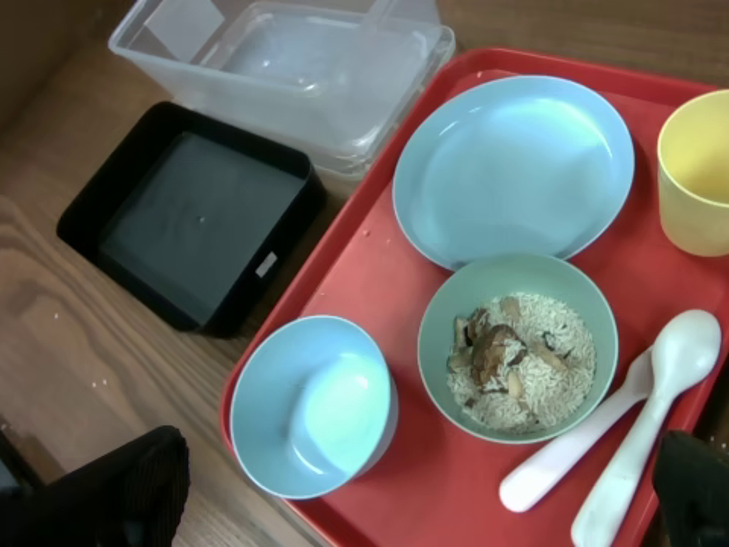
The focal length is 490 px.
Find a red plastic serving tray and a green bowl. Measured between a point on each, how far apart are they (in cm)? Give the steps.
Red plastic serving tray: at (422, 502), depth ≈ 31.9 cm
Green bowl: at (497, 275), depth ≈ 33.5 cm
Gap in the image plane ≈ 15.5 cm
Depth gap = 33.5 - 31.9 = 1.6 cm
Straight-line distance = sqrt(gap in the image plane^2 + depth gap^2) = sqrt(15.5^2 + 1.6^2) = 15.6 cm
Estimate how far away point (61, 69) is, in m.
0.740
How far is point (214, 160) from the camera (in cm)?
53.0
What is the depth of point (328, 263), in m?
0.420
